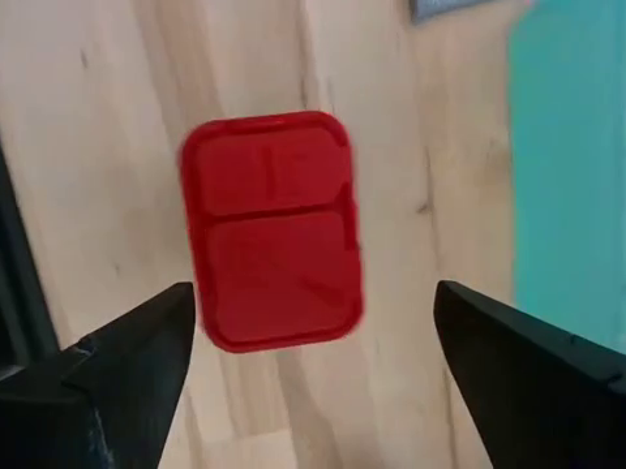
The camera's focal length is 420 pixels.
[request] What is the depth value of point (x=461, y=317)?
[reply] around 9.7 cm
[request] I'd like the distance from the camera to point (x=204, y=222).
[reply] around 11.6 cm
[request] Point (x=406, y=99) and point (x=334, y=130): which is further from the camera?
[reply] point (x=406, y=99)
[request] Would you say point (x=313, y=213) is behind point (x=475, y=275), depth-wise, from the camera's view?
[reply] no
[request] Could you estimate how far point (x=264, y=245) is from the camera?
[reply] around 11.8 cm
